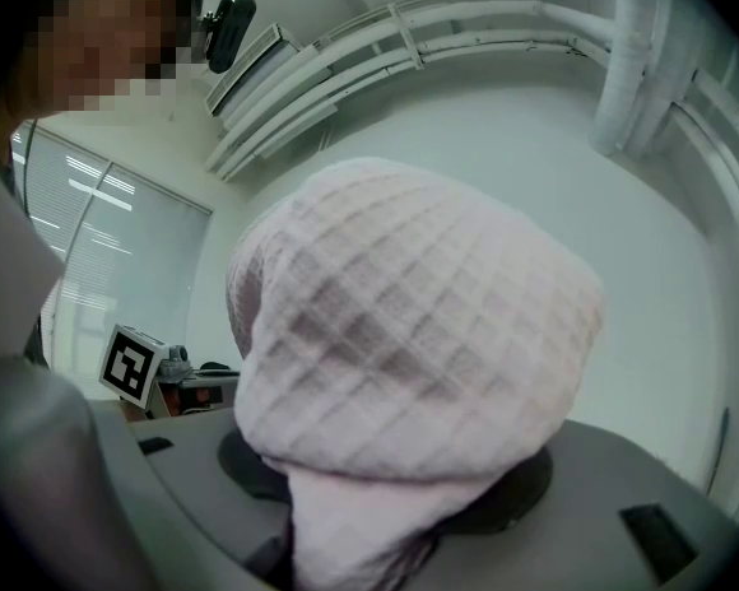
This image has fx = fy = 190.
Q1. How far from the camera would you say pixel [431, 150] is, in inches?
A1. 31.4

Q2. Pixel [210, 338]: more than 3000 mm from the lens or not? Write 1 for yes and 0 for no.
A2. 0

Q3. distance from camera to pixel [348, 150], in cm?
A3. 111.4

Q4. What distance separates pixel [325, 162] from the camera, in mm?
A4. 1207

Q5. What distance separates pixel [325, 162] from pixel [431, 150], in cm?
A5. 78.1

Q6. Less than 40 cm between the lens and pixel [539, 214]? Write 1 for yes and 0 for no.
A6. 0

